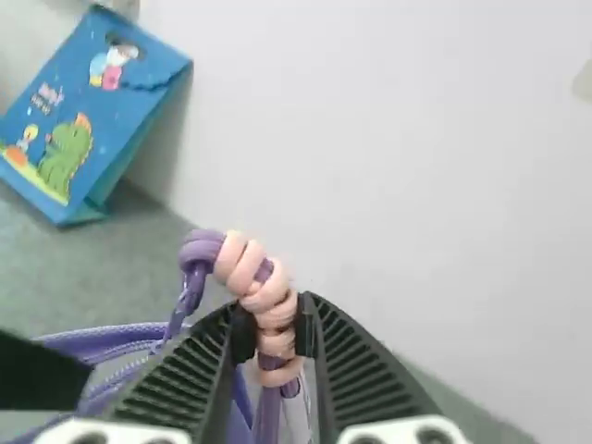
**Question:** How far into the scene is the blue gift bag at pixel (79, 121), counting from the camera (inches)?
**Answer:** about 21.7 in

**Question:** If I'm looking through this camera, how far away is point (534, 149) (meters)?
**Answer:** about 0.389 m

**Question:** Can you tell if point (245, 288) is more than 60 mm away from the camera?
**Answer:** yes

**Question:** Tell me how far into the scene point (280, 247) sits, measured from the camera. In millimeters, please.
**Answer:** about 556 mm

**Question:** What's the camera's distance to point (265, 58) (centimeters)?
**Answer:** about 49.7 cm

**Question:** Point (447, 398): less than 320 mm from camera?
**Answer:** no

